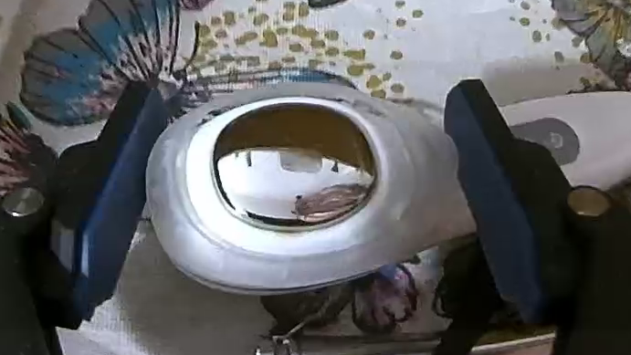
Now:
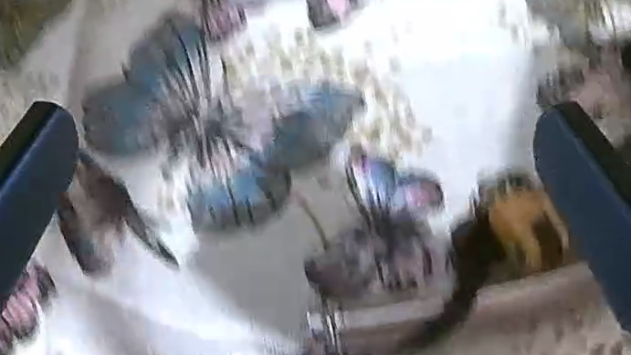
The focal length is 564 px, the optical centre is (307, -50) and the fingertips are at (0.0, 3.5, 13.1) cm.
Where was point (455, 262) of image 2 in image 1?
[446, 303]
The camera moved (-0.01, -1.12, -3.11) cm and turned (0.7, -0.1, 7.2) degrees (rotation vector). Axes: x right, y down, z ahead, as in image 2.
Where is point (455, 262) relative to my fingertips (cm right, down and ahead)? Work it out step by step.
Match in image 1: (446, 303)
Lens distortion: too large to triangulate
Depth by eye ≈ 14.4 cm
Right of the camera ≈ 4.4 cm
Down from the camera ≈ 9.3 cm
Offset = (right, down, depth) - fingertips = (4.4, 9.3, 14.4) - (0.0, 3.5, 13.1) = (4.4, 5.8, 1.3) cm
Between the fingers? no
